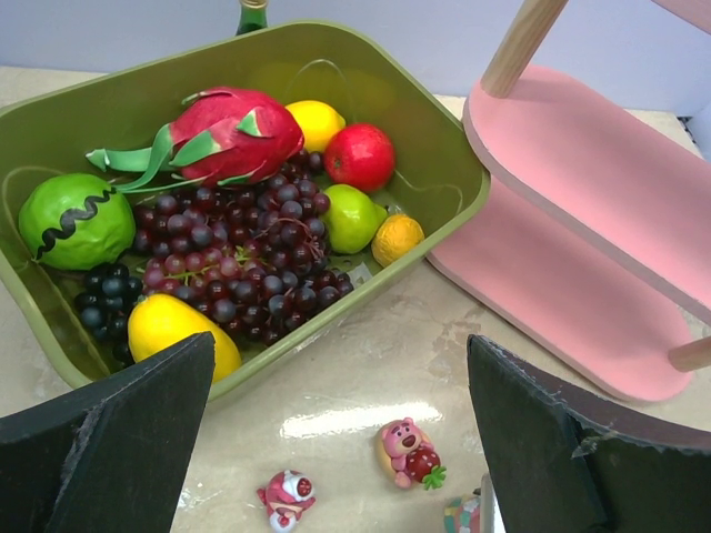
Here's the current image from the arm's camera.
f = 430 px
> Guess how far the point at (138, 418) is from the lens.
The point at (138, 418) sits about 9.6 centimeters away.
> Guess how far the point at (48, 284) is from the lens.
The point at (48, 284) sits about 36.2 centimeters away.
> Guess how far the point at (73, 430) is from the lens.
The point at (73, 430) sits about 7.4 centimeters away.
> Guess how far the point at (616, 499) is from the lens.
The point at (616, 499) sits about 6.2 centimeters away.
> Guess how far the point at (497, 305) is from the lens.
The point at (497, 305) sits about 50.6 centimeters away.
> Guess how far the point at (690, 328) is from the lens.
The point at (690, 328) sits about 58.5 centimeters away.
